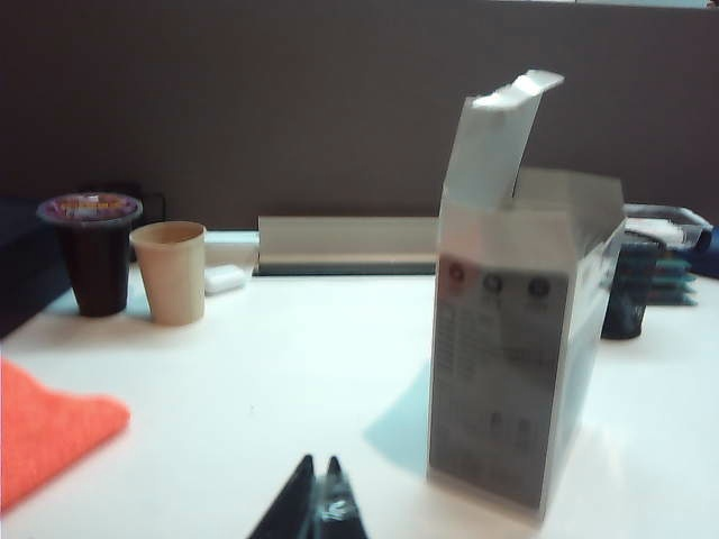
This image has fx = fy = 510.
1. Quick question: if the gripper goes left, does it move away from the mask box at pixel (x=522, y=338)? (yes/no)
Yes
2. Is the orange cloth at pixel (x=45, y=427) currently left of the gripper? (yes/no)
Yes
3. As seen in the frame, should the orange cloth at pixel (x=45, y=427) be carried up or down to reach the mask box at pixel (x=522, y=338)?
Up
